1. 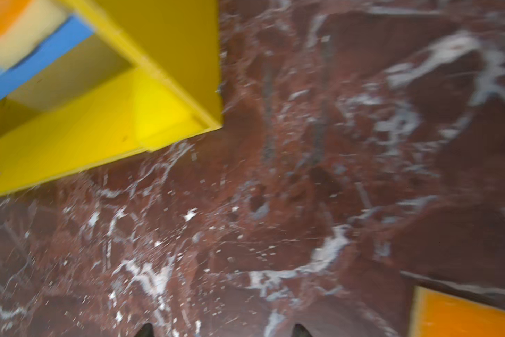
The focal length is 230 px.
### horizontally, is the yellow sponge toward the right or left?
Left.

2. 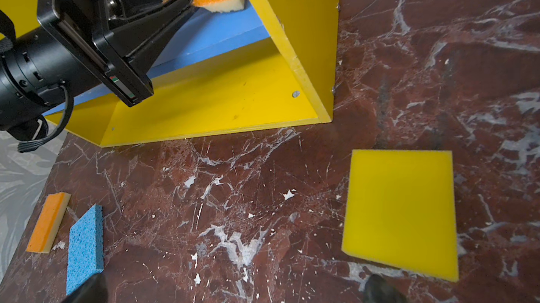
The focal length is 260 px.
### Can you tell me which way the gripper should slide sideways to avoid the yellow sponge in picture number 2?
Left.

